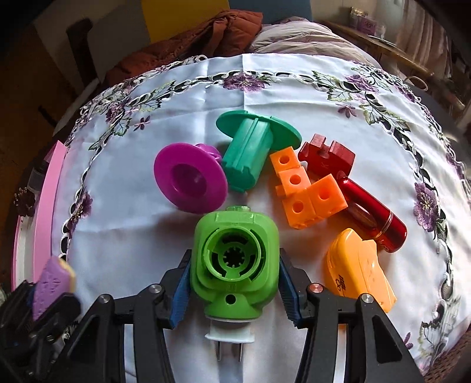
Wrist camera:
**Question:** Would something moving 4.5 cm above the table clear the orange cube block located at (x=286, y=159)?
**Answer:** Yes.

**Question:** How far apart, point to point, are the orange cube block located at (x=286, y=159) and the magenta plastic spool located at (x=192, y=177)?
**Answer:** 7.1 cm.

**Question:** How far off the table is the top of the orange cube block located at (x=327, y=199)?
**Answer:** 3.3 cm.

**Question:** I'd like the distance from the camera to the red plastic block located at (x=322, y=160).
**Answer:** 12.3 cm.

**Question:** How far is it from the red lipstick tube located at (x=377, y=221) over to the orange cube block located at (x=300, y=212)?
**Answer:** 5.9 cm.

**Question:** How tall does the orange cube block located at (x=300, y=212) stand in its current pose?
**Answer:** 2.3 cm.

